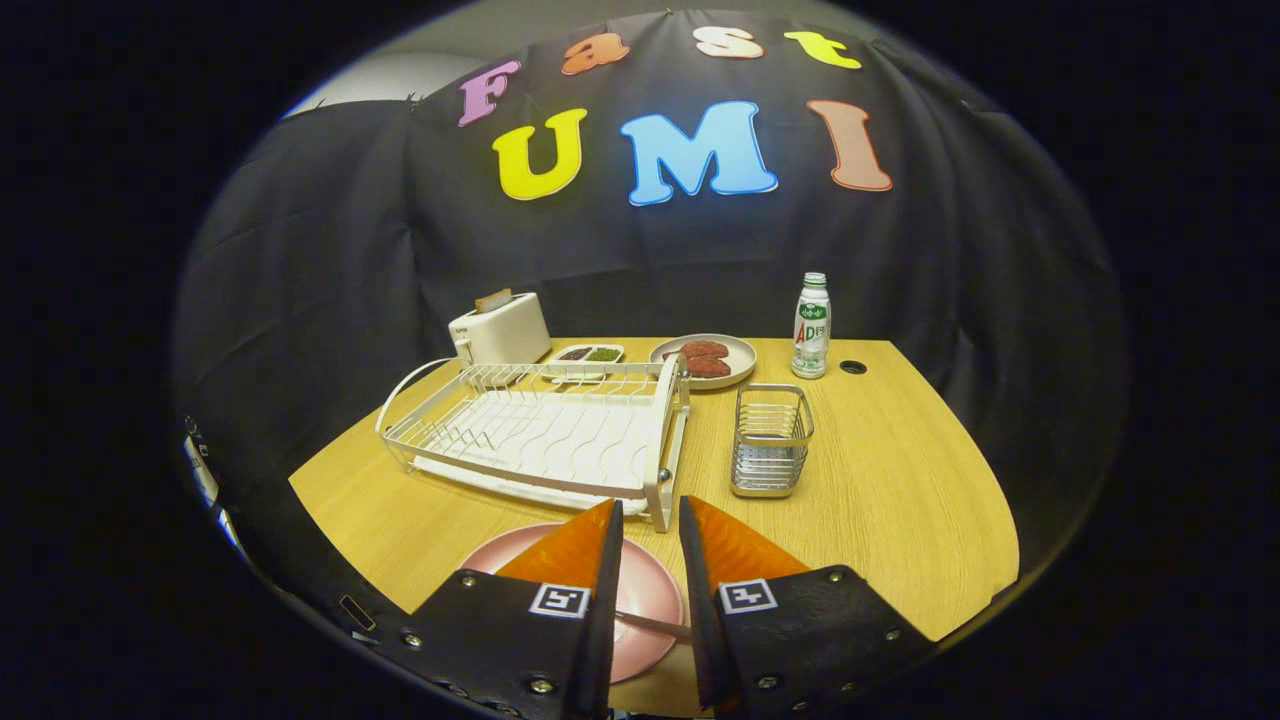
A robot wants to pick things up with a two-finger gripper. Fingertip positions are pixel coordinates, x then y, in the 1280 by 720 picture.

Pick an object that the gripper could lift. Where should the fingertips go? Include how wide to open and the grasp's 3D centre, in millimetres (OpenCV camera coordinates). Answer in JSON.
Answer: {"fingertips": [[726, 456], [809, 456]], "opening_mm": 90, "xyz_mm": [124, 102, 319]}

